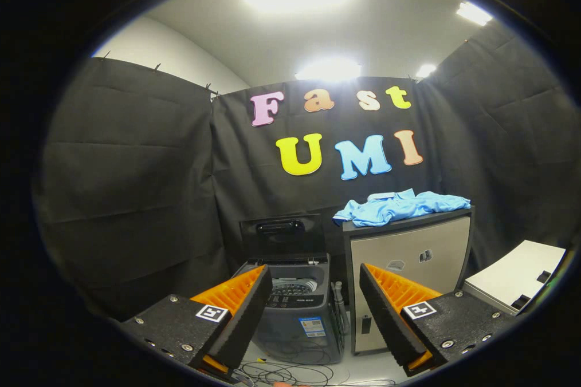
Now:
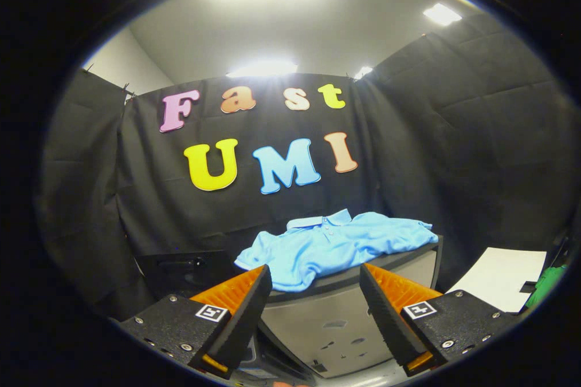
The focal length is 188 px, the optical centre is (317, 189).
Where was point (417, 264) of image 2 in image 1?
[454, 223]
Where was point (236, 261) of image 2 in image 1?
[335, 217]
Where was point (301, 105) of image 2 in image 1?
[372, 105]
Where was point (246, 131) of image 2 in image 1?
[328, 127]
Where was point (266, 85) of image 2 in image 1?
[340, 87]
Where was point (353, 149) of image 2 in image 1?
[419, 145]
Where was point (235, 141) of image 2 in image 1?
[319, 135]
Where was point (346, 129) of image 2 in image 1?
[412, 127]
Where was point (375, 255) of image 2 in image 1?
[428, 211]
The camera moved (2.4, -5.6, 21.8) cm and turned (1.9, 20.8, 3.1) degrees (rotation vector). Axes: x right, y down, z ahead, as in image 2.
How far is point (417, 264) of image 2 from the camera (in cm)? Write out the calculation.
Match in image 1: (454, 223)
Lens distortion: too large to triangulate
Estimated depth ≈ 30.5 cm
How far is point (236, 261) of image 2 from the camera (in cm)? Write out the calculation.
Match in image 1: (335, 217)
Lens distortion: too large to triangulate
Estimated depth ≈ 34.5 cm
